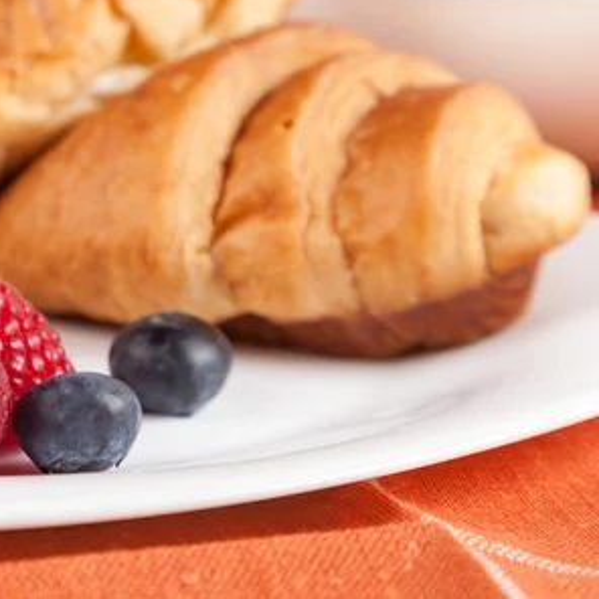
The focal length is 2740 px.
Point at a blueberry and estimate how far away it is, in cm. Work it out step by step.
Position in the image: (170, 363)
Opposite edges: (110, 353), (227, 371)
Span in pixels = √((227 − 110)² + (371 − 353)²) = 118 px
Real span ≈ 1.5 cm
Depth = focal length × real span / span in pixels = 2740 × 1.5 / 118 = 34.8 cm
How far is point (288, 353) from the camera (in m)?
0.374
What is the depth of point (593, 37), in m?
0.440
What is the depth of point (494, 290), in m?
0.366
